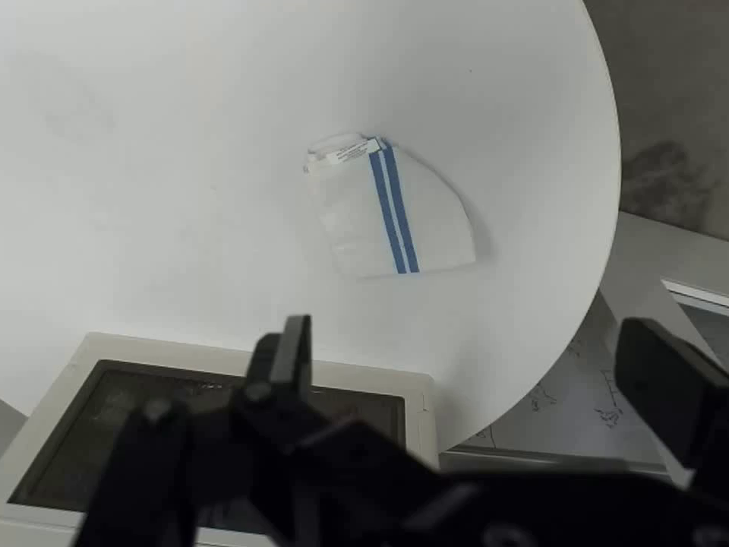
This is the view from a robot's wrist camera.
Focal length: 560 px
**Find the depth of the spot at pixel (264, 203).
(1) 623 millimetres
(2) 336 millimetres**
1

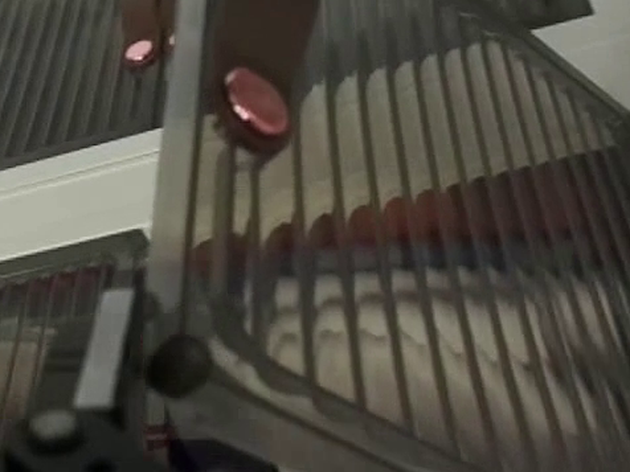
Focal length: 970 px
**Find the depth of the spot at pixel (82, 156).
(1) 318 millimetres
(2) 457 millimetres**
2

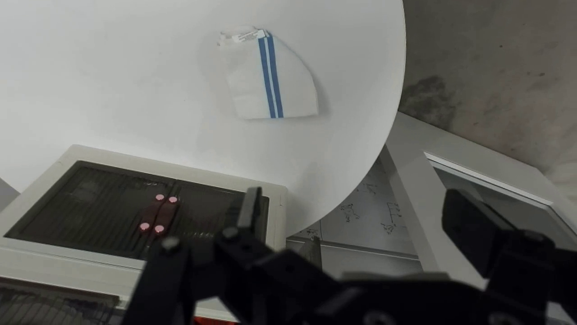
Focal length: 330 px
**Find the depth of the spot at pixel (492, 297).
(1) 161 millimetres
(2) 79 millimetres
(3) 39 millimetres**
2

